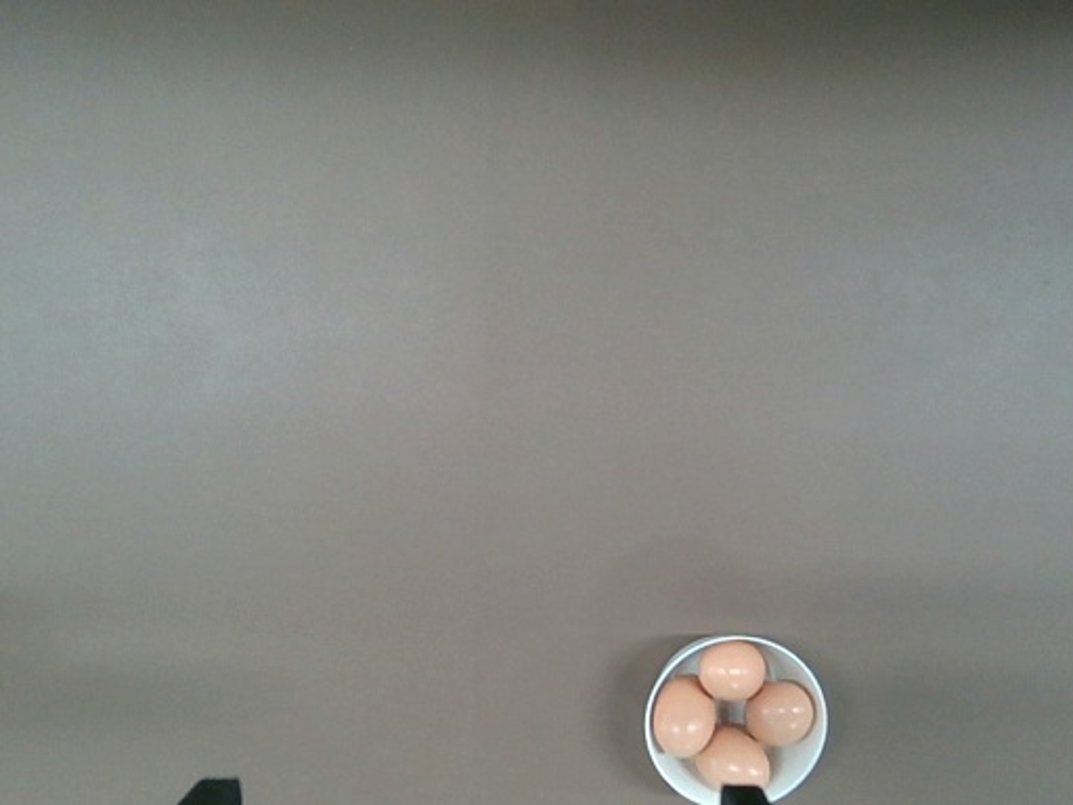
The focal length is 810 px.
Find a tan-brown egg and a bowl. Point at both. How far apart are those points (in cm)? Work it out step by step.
Tan-brown egg: at (734, 759), depth ≈ 52.2 cm
Bowl: at (791, 764), depth ≈ 53.9 cm
Gap in the image plane ≈ 4.3 cm
Depth gap = 53.9 − 52.2 = 1.7 cm
Total distance = √(gap in the image plane² + depth gap²) = √(4.3² + 1.7²) = 4.6 cm
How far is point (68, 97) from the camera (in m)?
0.532
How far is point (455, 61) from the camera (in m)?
0.525
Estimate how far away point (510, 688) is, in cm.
57.5
